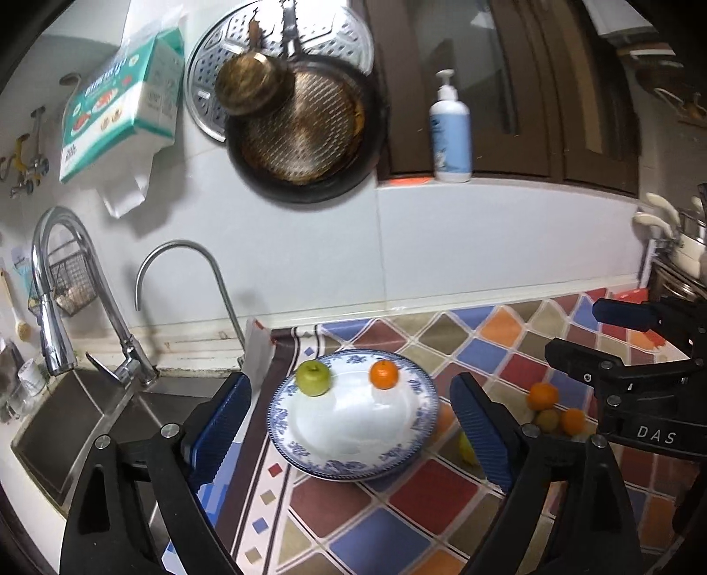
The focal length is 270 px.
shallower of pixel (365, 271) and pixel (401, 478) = pixel (401, 478)
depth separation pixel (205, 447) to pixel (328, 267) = 0.36m
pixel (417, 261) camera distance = 0.42m
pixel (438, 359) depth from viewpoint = 0.40m
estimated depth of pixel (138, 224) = 0.38m
